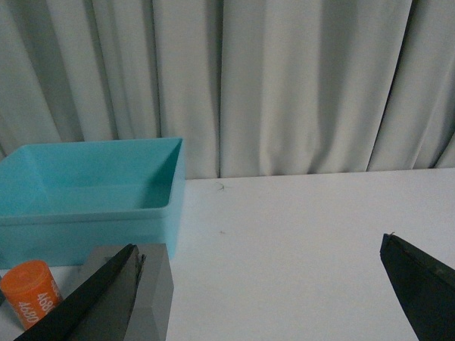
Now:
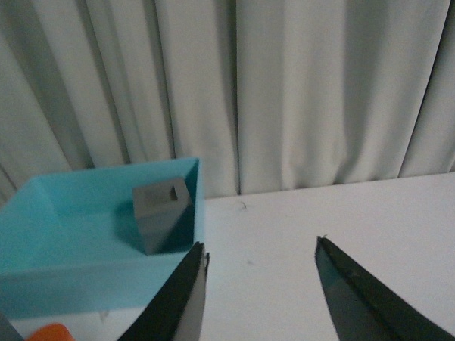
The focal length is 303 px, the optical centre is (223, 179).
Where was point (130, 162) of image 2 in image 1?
[118, 138]
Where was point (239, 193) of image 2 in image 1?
[219, 176]
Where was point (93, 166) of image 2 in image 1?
[82, 140]
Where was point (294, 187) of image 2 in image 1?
[271, 173]
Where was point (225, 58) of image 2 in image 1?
[212, 45]
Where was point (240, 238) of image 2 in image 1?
[215, 213]
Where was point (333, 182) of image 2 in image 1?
[307, 171]
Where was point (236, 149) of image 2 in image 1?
[218, 133]
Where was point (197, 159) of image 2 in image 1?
[180, 139]
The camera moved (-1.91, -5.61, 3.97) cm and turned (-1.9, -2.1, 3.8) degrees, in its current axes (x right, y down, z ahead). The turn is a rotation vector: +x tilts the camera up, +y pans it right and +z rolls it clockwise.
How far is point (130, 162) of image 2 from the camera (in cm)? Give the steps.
Match in image 1: (118, 138)
Lens distortion: small
Corrected for the turn = (118, 138) rotated by (1.9, 2.1, -3.8) degrees = (127, 135)
Disparity in y = 135 - 162 = -27 px
Pixels from centre = 135 - 179 = -44 px
Depth = (focal length * move down - pixels from centre * move ahead) / disparity = (303 * (-5.61) - (-44) * 3.97) / (-27) = (-1699.83 - (-174.68)) / (-27) = -1525.15 / (-27) = 56.5 cm
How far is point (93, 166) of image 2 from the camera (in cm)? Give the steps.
Match in image 1: (82, 140)
Lens distortion: small
Corrected for the turn = (82, 140) rotated by (1.9, 2.1, -3.8) degrees = (92, 139)
Disparity in y = 139 - 166 = -27 px
Pixels from centre = 139 - 179 = -40 px
Depth = (focal length * move down - pixels from centre * move ahead) / disparity = (303 * (-5.61) - (-40) * 3.97) / (-27) = (-1699.83 - (-158.8)) / (-27) = -1541.03 / (-27) = 57.1 cm
